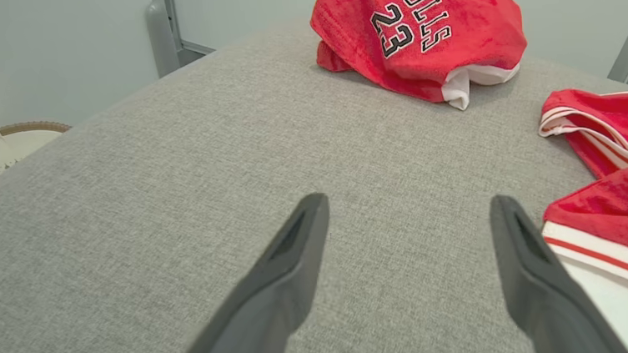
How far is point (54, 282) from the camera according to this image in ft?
0.707

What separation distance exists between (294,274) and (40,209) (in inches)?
8.69

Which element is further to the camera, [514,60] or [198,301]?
[514,60]

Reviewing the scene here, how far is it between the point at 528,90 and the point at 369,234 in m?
0.230

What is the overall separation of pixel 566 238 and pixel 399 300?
96 millimetres

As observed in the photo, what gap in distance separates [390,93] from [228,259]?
7.48 inches

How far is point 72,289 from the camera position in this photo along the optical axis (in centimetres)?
21.2

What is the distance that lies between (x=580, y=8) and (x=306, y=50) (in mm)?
539

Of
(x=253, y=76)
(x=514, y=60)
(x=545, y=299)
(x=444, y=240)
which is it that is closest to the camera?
(x=545, y=299)

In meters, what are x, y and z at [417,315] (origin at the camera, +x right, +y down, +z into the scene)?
(0.049, 0.066, 0.186)

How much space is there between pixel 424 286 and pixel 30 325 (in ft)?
0.594

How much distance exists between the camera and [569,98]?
293 mm

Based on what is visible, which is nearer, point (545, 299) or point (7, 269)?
point (545, 299)

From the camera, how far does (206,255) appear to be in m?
0.217

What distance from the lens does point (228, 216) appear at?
0.235m

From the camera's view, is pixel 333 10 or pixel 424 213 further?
pixel 333 10

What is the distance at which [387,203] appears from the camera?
0.773ft

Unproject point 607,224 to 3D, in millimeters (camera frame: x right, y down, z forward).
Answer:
(153, 25, 188)

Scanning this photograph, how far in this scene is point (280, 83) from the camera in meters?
0.344

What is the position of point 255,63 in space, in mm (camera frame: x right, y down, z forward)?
(-50, -100, 380)

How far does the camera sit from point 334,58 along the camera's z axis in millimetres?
348

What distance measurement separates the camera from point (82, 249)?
22.7 cm

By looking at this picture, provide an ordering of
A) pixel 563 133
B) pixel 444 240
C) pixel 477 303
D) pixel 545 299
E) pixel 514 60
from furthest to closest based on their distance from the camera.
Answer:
pixel 514 60 > pixel 563 133 > pixel 444 240 > pixel 477 303 > pixel 545 299
